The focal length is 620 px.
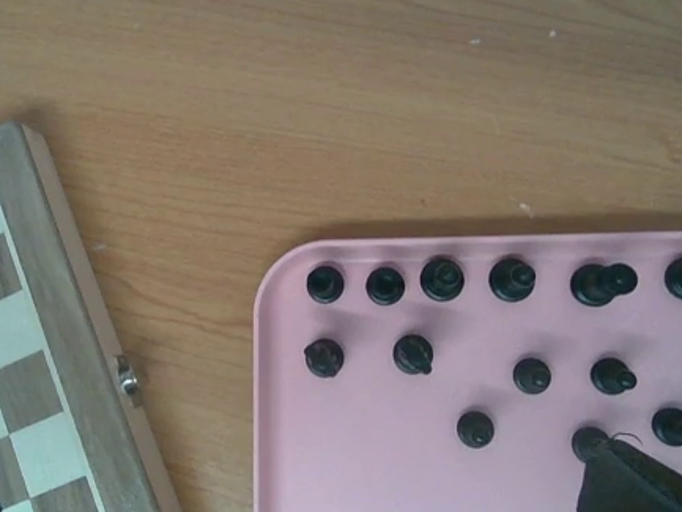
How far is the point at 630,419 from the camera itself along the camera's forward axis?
27.7 centimetres

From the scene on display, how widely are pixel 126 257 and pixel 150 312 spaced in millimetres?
31

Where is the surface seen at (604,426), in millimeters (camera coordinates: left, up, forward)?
(-113, -73, 277)

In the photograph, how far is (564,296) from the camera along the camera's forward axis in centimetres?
28.4

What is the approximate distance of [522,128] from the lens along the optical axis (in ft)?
0.973

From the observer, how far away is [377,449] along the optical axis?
283mm

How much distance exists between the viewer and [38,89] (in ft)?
1.046

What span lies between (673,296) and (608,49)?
11.7 cm

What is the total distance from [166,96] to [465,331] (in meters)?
0.189

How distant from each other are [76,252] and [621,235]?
0.251 meters

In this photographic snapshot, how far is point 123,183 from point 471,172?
173 mm

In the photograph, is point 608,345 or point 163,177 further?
point 163,177

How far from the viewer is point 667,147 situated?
0.291 metres

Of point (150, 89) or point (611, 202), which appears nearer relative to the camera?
point (611, 202)

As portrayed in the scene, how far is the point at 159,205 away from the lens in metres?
0.306

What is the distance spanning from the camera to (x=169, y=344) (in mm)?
299

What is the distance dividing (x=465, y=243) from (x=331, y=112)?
91mm

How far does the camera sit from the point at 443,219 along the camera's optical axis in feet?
0.967

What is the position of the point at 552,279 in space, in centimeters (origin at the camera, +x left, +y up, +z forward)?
(-9.4, -1.0, 28.5)

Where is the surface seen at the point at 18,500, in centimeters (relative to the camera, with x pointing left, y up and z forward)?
(14.8, -11.3, 27.1)
